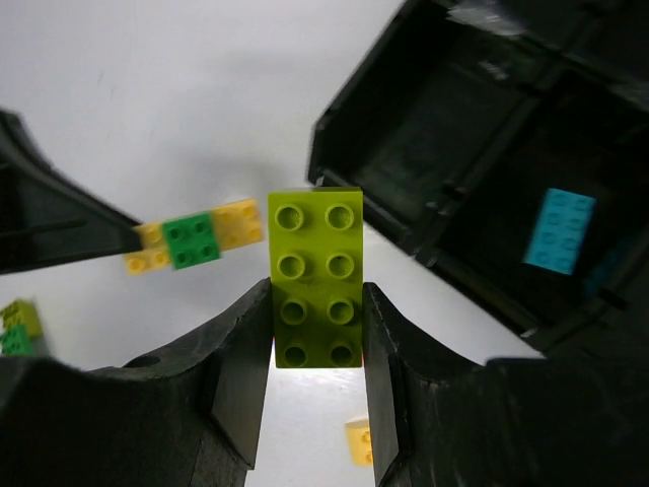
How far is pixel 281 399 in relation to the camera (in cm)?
38.5

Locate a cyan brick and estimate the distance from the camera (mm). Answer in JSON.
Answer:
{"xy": [560, 230], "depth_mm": 315}

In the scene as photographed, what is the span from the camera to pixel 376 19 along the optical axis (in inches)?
15.55

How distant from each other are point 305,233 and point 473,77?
306 millimetres

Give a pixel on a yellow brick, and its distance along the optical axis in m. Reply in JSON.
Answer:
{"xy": [358, 440], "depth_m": 0.346}

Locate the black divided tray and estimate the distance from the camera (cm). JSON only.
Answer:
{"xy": [406, 132], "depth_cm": 37.4}

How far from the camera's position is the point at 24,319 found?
471 mm

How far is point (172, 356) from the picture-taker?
7.9cm

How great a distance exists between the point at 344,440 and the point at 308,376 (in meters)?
0.066

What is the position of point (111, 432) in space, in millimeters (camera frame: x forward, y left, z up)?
(47, 26, -23)

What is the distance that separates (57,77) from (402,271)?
0.503m

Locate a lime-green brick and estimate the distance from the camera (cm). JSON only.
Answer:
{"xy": [315, 273], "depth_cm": 13.3}

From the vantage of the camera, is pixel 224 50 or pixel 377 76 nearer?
pixel 377 76

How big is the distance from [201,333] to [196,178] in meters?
0.371

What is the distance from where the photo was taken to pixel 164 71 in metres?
0.461

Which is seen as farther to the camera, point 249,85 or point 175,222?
point 249,85

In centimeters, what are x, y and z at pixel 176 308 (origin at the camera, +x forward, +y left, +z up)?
(42.6, 16.7, -7.2)

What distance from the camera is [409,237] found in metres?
0.325

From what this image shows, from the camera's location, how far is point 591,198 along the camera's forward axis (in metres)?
0.327

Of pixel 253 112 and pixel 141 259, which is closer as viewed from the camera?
pixel 141 259

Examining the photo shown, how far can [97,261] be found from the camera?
46.2cm
